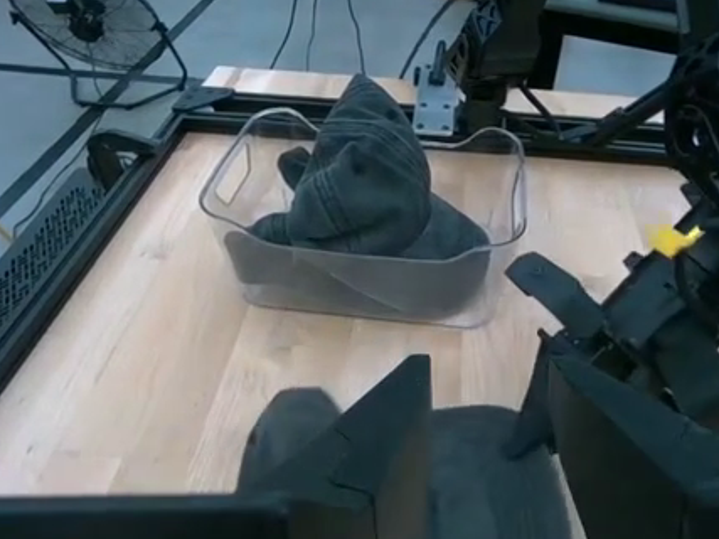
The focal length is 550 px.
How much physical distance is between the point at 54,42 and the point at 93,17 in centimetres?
21.7

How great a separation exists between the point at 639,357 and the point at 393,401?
257 millimetres

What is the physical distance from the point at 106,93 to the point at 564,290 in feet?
9.075

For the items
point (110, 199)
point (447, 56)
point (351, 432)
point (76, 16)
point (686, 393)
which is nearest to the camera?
point (351, 432)

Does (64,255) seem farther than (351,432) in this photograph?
Yes

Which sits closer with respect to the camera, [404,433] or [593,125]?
[404,433]

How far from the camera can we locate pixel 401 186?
17.35 inches

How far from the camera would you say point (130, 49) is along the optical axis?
247.0cm

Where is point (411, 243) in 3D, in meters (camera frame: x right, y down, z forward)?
(0.044, -0.022, 0.451)

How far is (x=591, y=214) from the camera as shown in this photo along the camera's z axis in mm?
571

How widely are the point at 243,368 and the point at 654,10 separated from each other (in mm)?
837

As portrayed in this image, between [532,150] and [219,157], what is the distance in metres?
0.377

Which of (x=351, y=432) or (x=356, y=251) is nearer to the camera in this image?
(x=351, y=432)

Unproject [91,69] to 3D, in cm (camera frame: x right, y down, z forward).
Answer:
(-123.4, -93.1, 273.4)

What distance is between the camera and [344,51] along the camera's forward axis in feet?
9.106

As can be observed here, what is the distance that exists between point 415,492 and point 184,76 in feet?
9.194

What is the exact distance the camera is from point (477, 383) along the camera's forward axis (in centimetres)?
42.6

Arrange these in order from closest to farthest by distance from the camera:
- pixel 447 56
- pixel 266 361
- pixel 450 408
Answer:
pixel 450 408, pixel 266 361, pixel 447 56

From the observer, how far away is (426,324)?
0.473m

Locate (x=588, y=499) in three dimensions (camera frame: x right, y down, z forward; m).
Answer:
(0.036, 0.036, 0.081)

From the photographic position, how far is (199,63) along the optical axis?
270.4cm

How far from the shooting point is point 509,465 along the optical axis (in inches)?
13.53

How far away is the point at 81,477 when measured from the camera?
39.3 cm
